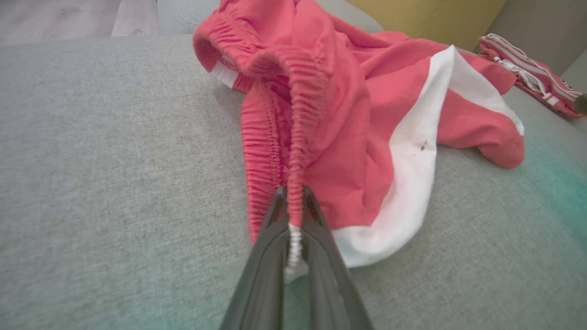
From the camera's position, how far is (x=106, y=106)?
0.141 m

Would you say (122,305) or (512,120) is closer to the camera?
(122,305)

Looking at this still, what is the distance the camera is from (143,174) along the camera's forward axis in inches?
4.43

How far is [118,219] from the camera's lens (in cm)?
9.6

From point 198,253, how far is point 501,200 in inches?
7.54

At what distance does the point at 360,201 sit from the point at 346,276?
4.9cm

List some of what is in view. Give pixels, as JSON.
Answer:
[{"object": "elastic waistband", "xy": [296, 138]}]

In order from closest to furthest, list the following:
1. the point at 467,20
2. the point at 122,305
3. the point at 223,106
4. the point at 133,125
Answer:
the point at 122,305
the point at 133,125
the point at 223,106
the point at 467,20

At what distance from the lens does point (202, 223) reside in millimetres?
102

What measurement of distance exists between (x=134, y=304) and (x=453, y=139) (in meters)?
0.206

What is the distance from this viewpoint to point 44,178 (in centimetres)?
10.2

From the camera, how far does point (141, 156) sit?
119 millimetres

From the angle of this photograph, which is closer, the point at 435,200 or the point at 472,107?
the point at 435,200

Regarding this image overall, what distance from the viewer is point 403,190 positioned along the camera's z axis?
120mm

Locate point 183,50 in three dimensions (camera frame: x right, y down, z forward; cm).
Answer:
(-10.7, -12.2, 21.6)

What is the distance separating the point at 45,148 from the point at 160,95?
0.072 m

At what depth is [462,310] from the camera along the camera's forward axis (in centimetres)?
10.1

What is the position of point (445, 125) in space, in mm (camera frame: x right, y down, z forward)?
(110, -36, 160)
